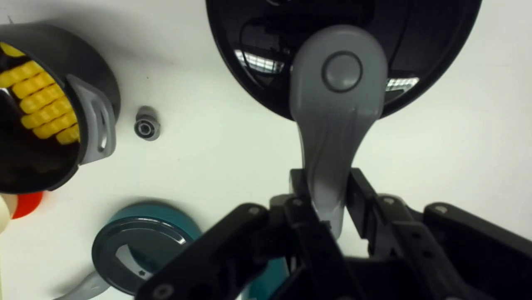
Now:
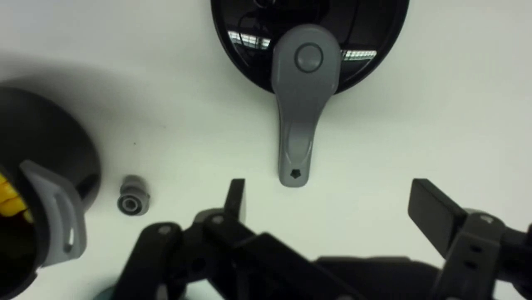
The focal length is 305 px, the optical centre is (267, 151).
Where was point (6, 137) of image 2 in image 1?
[53, 55]
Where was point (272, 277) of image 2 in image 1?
on the gripper
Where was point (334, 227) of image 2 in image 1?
hidden
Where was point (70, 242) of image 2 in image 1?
[103, 146]
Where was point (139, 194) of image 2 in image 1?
[152, 121]
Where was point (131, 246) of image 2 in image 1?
[144, 170]
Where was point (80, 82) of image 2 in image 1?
[102, 22]
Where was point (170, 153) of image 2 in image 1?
[177, 86]
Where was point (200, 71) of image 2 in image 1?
[202, 13]
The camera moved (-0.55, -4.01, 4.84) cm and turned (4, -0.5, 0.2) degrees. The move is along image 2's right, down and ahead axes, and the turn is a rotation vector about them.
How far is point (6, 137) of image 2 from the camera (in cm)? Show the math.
Match in image 1: (53, 55)
Lens distortion: small
Without the rotation = (53, 55) rotated by (-4, 0.5, -0.2) degrees = (61, 79)
Disparity in y = 79 - 137 = -58 px
Pixels from centre = 79 - 151 = -72 px
Depth = (focal length × move down - pixels from centre × move ahead) / disparity = (305 × (-4.01) - (-72) × 4.84) / (-58) = (-1223.05 - (-348.48)) / (-58) = -874.57 / (-58) = 15.1 cm
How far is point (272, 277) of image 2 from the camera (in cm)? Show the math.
Match in image 1: it moves with the camera, so can't triangulate
Estimated depth ≈ 8.2 cm
